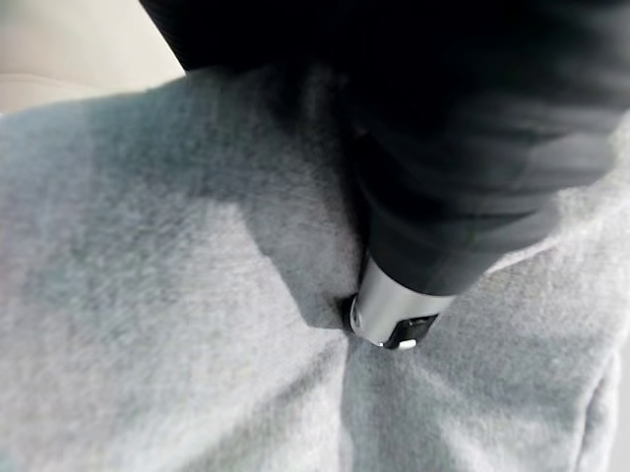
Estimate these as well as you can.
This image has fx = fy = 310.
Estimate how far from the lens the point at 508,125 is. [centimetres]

5.0

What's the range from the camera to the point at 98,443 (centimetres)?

6.6

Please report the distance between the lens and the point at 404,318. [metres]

0.077

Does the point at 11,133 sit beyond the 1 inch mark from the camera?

yes

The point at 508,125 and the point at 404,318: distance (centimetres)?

4.7

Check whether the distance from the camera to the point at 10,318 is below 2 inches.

no

